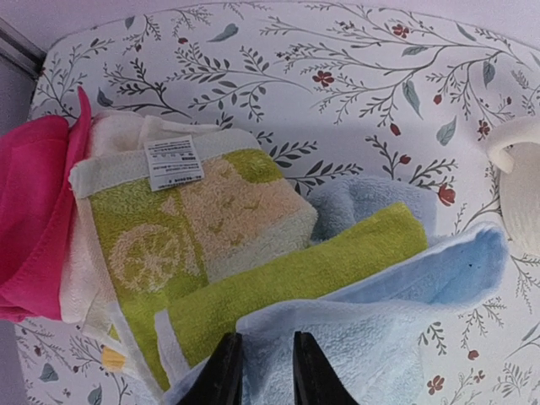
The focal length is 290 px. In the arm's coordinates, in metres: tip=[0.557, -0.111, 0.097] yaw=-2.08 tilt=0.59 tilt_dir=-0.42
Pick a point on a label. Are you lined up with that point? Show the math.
Label: at (175, 164)
Where the gripper would land: (268, 344)
Gap right in the picture ≈ -0.054 m
Gap up in the picture ≈ 0.079 m
Picture right, in the arm's axes = (cos(yaw), sin(yaw)) = (cos(-2.08), sin(-2.08)) = (-0.487, -0.873)
Picture up, in the arm's axes = (-sin(yaw), cos(yaw)) = (0.873, -0.487)
Move = gap right × picture right + gap up × picture up = -0.054 × (-0.487, -0.873) + 0.079 × (0.873, -0.487) = (0.095, 0.009) m
New position = tip + move = (0.557, -0.111) + (0.095, 0.009) = (0.652, -0.102) m
Distance to move = √(0.095² + 0.009²) = 0.095 m
Lined up (within 0.02 m)? 0.095 ≥ 0.02, so no
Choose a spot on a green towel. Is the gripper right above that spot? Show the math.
Green towel: at (391, 236)
Where the gripper would land: (268, 344)
Gap right in the picture ≈ 0.054 m
Gap up in the picture ≈ 0.038 m
Picture right, in the arm's axes = (cos(yaw), sin(yaw)) = (cos(-2.08), sin(-2.08)) = (-0.487, -0.873)
Picture up, in the arm's axes = (-sin(yaw), cos(yaw)) = (0.873, -0.487)
Move = gap right × picture right + gap up × picture up = 0.054 × (-0.487, -0.873) + 0.038 × (0.873, -0.487) = (0.007, -0.066) m
New position = tip + move = (0.557, -0.111) + (0.007, -0.066) = (0.564, -0.177) m
Distance to move = √(0.007² + (-0.066)²) = 0.066 m
Lined up (within 0.02 m)? 0.066 ≥ 0.02, so no
